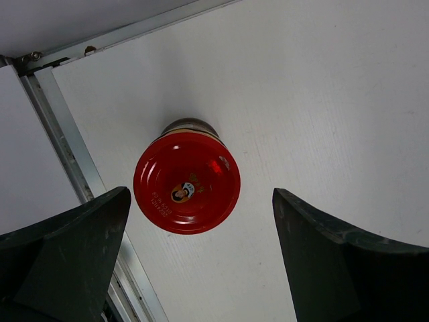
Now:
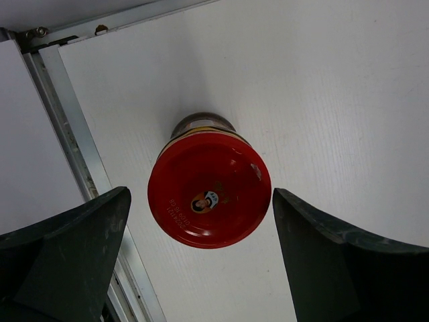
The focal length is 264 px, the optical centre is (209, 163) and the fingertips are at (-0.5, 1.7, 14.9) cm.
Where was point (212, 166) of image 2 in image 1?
[186, 160]
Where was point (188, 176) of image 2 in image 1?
[167, 171]
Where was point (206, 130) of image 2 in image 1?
[181, 131]
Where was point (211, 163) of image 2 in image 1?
[185, 158]
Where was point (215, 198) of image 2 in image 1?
[191, 188]
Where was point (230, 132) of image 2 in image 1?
[203, 132]
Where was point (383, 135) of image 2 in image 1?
[355, 128]
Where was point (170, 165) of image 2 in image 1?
[151, 162]
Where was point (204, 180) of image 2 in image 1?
[180, 173]
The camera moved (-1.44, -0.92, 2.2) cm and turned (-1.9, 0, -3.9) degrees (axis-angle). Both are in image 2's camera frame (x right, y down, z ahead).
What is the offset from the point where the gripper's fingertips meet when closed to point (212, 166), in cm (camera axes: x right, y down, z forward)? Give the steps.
Match in image 1: (186, 160)
Lens distortion: small
Corrected for the turn = (186, 160) rotated by (1.9, 0, 3.9) degrees = (187, 150)
Disparity in x = 187 - 212 = -25 px
Pixels from centre = 187 - 209 = -22 px
Depth = (focal length * move right - pixels from centre * move ahead) / disparity = (264 * (-1.44) - (-22) * 2.2) / (-25) = (-380.16 - (-48.4)) / (-25) = -331.76 / (-25) = 13.3 cm
Right of the camera = (x - centre x) * depth / focal length = (212 - 209) * 13.3 / 264 = 0.2 cm
Down from the camera = (y - centre y) * depth / focal length = (166 - 163) * 13.3 / 264 = 0.2 cm
Offset = (right, down, depth) - fingertips = (0.2, 0.2, 13.3) - (-0.5, 1.7, 14.9) = (0.7, -1.5, -1.6) cm
Would the fingertips close on that exact spot? no
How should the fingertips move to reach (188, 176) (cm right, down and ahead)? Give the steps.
Match in image 1: (167, 171)
Lens distortion: small
Corrected for the turn = (167, 171) rotated by (1.9, 0, 3.9) degrees = (167, 159)
Disparity in x = 167 - 188 = -21 px
Pixels from centre = 167 - 209 = -42 px
Depth = (focal length * move right - pixels from centre * move ahead) / disparity = (264 * (-1.44) - (-42) * 2.2) / (-21) = (-380.16 - (-92.4)) / (-21) = -287.76 / (-21) = 13.7 cm
Right of the camera = (x - centre x) * depth / focal length = (188 - 209) * 13.7 / 264 = -1.1 cm
Down from the camera = (y - centre y) * depth / focal length = (176 - 163) * 13.7 / 264 = 0.7 cm
Offset = (right, down, depth) - fingertips = (-1.1, 0.7, 13.7) - (-0.5, 1.7, 14.9) = (-0.6, -1.0, -1.2) cm
Would the fingertips close on that exact spot? maybe
